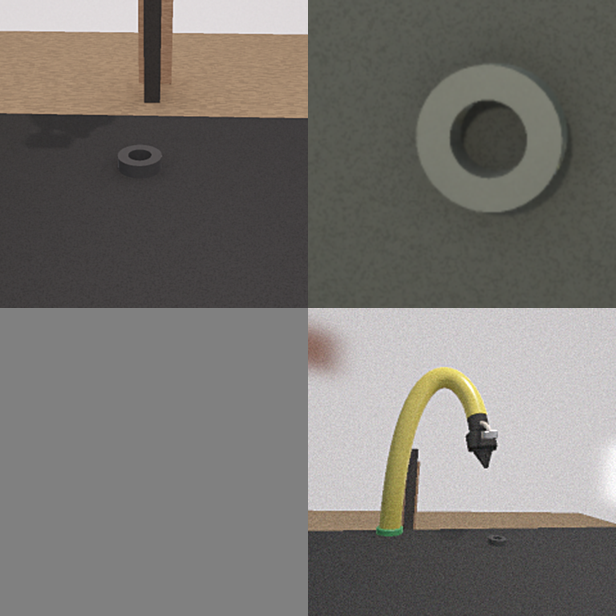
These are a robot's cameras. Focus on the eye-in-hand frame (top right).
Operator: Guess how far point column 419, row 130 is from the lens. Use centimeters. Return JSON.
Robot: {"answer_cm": 33.6}
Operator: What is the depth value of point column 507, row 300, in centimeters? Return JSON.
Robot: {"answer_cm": 35.8}
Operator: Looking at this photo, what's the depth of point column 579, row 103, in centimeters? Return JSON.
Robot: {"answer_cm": 33.8}
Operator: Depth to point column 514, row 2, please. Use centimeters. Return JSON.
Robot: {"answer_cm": 33.8}
